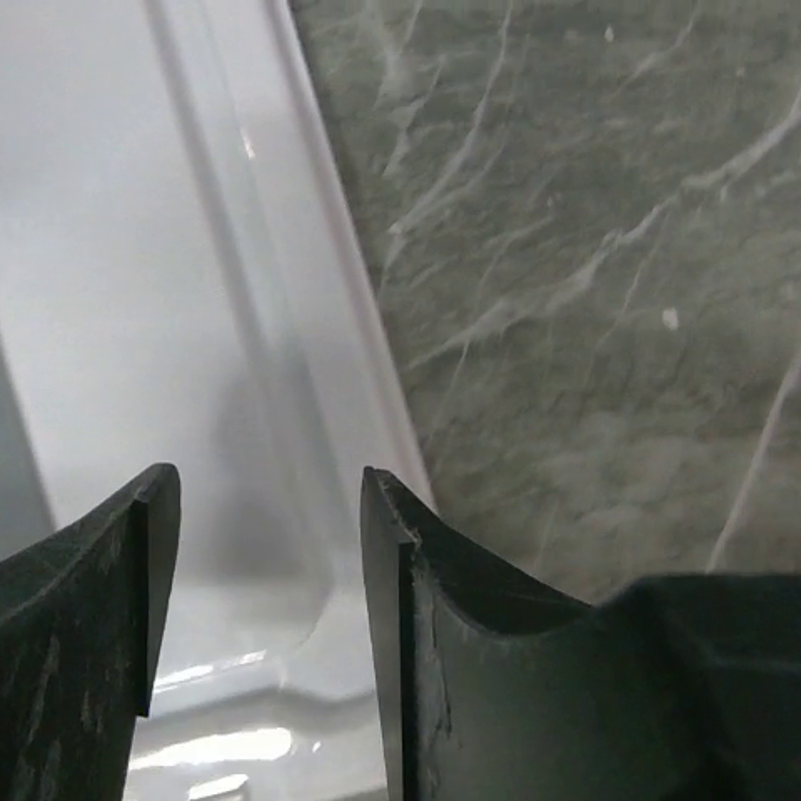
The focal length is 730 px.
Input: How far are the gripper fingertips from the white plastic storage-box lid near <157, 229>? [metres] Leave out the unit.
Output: 0.084
